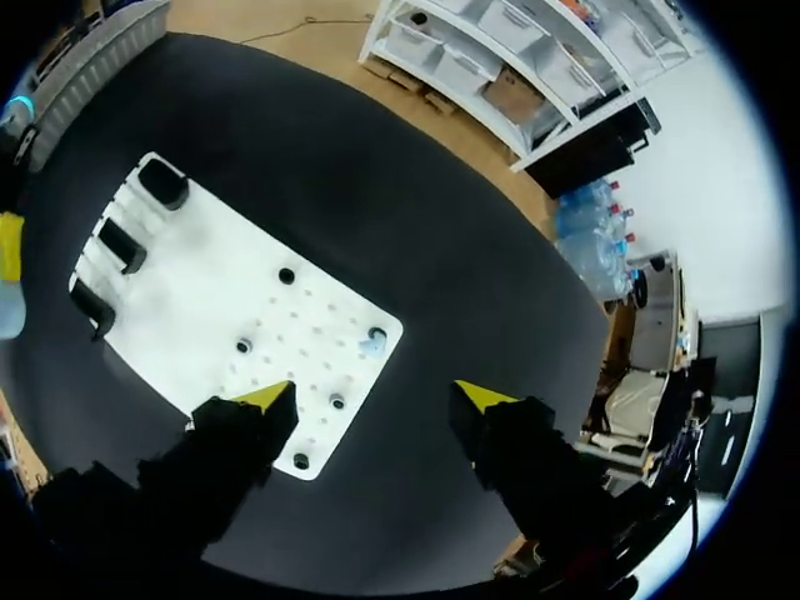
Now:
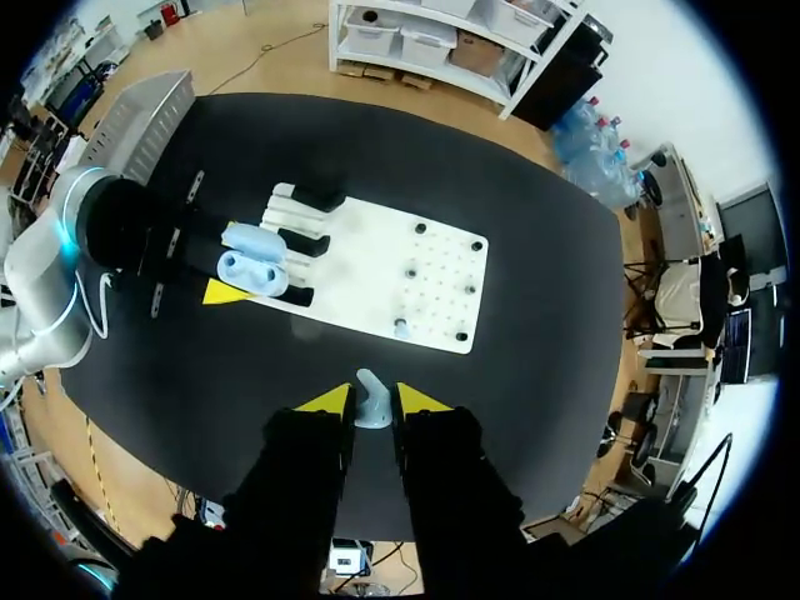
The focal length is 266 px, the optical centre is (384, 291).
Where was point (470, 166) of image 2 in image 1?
[428, 198]
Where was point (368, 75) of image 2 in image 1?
[392, 79]
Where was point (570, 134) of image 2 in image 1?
[577, 210]
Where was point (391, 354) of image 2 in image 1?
hidden
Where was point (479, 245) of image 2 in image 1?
[381, 333]
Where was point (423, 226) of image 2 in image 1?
[289, 274]
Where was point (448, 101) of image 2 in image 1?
[462, 134]
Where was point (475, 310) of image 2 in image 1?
[339, 430]
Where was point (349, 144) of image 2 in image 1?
[260, 117]
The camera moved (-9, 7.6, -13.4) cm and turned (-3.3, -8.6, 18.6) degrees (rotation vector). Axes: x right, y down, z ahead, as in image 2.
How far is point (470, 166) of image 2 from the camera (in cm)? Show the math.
Match in image 1: (428, 198)
Lens distortion: too large to triangulate
Depth ≈ 36.2 cm
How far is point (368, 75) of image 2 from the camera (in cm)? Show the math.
Match in image 1: (392, 79)
Lens distortion: too large to triangulate
Depth ≈ 125.1 cm
